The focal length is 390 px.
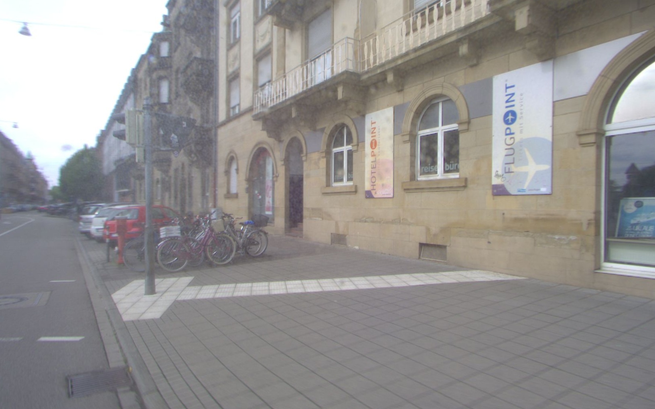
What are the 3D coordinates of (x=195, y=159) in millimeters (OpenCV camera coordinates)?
(-8515, -2811, 25066)

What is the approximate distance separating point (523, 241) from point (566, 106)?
91.3 inches

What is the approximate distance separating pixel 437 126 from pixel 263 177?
31.6 ft

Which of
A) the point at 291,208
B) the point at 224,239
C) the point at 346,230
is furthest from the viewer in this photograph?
the point at 291,208

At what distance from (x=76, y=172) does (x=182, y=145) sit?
243 feet

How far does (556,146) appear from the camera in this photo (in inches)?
268

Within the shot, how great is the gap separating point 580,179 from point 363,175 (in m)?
5.46

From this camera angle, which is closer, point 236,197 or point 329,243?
point 329,243

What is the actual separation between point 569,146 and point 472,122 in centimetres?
194

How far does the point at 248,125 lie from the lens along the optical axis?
1789cm

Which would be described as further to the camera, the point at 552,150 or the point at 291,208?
the point at 291,208

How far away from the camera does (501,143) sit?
7.63 metres

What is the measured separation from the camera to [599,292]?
244 inches

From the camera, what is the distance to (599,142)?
20.8ft

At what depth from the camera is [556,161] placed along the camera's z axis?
22.4ft

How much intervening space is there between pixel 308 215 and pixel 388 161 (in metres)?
4.18

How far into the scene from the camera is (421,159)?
9.68 meters

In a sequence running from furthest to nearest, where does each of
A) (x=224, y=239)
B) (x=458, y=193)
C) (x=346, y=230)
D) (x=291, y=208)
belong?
(x=291, y=208)
(x=346, y=230)
(x=224, y=239)
(x=458, y=193)

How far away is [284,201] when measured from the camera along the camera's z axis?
14896 millimetres

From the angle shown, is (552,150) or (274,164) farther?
(274,164)

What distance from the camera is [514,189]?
741cm

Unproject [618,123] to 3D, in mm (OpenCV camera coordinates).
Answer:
(4474, -1204, 6307)

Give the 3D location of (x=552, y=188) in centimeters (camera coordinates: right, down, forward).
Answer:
(380, -26, 686)
